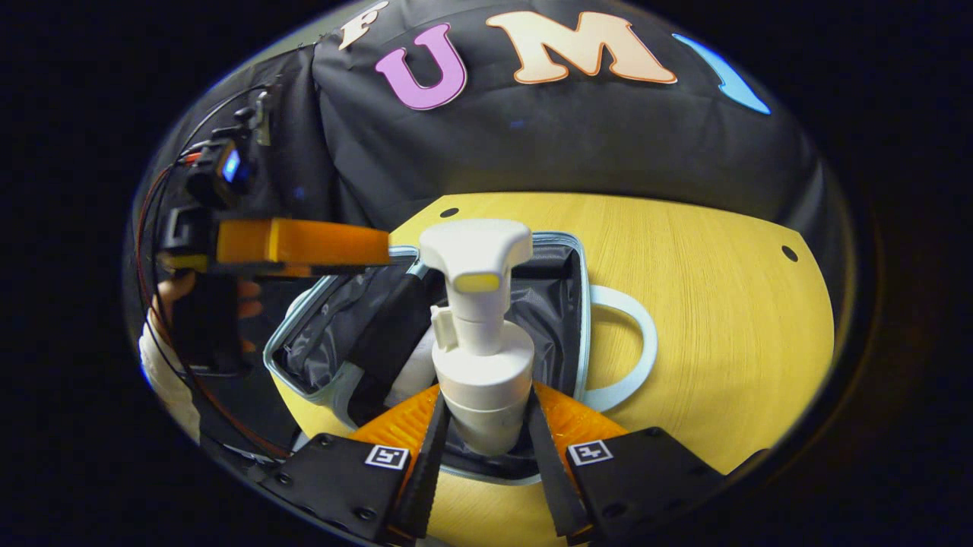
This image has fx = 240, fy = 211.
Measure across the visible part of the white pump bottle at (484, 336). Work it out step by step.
True size: about 4.1 cm
Edge pixels: (435, 338), (529, 336)
Size in pixels = sqrt((529 - 435)^2 + (338 - 336)^2) = 94 px
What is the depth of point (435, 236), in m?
0.082
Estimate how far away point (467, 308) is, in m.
0.080
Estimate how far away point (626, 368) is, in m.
0.222
